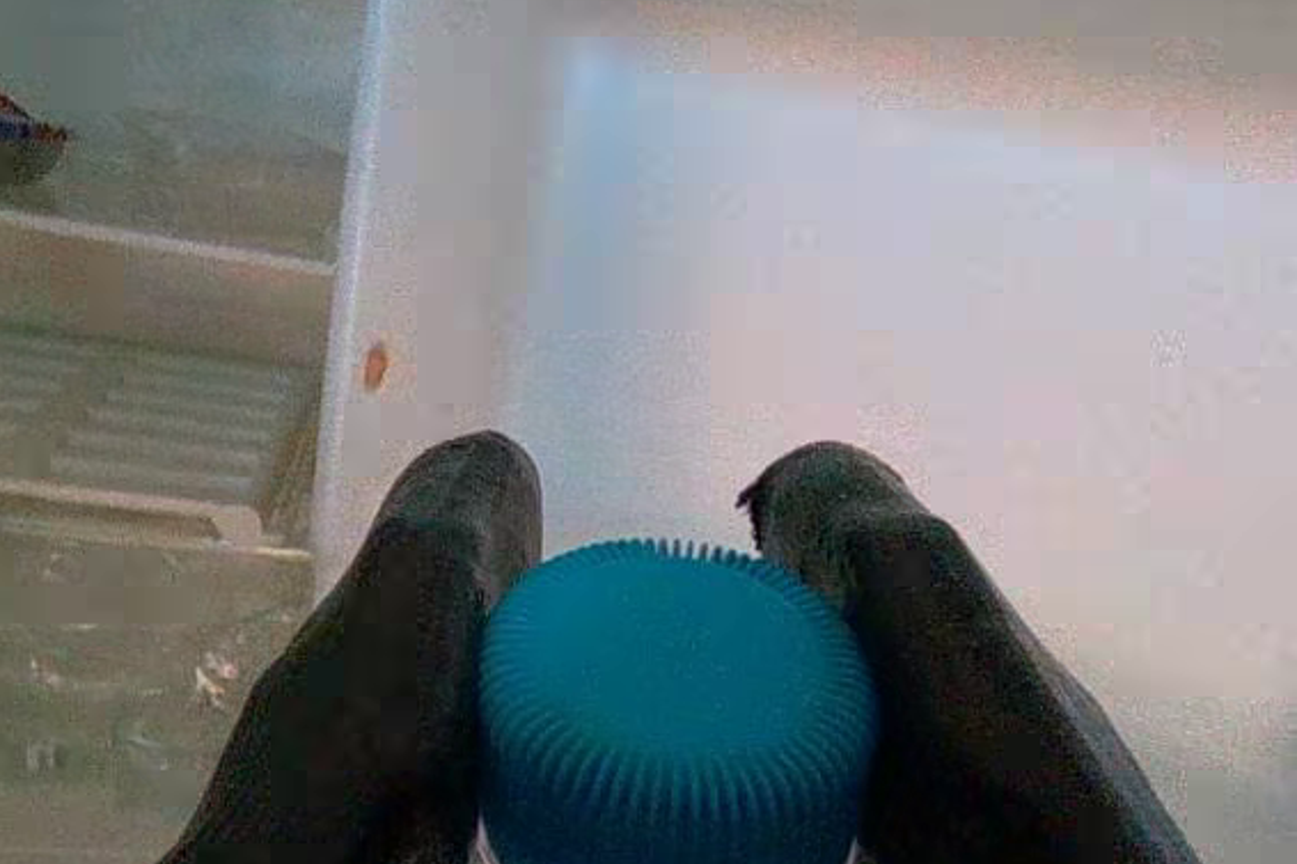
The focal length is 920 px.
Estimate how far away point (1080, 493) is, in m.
0.24
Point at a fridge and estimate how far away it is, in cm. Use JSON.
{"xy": [667, 186], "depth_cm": 27.1}
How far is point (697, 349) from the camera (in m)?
0.28
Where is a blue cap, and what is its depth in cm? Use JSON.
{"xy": [679, 697], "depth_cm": 6.5}
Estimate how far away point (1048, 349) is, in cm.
23.4
